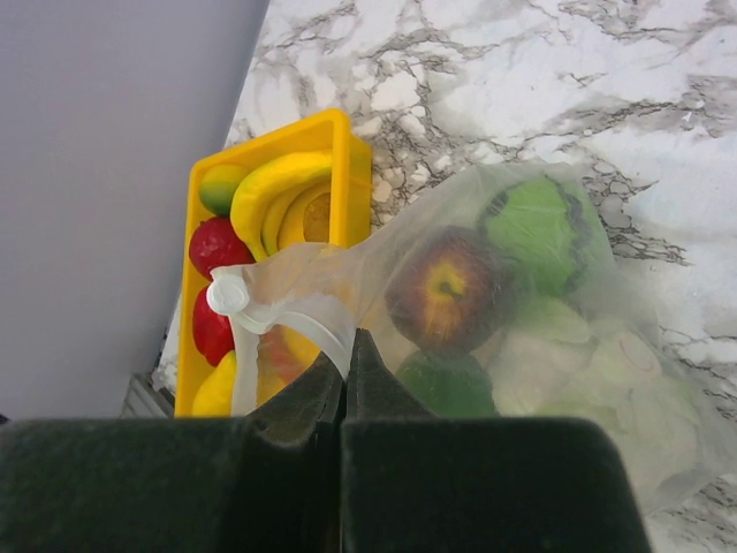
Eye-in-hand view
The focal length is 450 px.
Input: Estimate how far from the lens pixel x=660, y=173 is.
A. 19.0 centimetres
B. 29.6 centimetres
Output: B. 29.6 centimetres
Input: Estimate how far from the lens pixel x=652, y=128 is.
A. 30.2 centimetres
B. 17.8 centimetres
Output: A. 30.2 centimetres
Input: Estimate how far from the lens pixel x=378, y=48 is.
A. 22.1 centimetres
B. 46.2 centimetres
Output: B. 46.2 centimetres
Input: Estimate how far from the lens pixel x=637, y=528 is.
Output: 2.9 centimetres
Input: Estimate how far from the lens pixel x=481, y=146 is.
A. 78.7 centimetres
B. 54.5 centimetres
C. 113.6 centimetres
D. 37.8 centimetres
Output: D. 37.8 centimetres
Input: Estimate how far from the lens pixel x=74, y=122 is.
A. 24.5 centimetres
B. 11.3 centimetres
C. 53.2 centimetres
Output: C. 53.2 centimetres
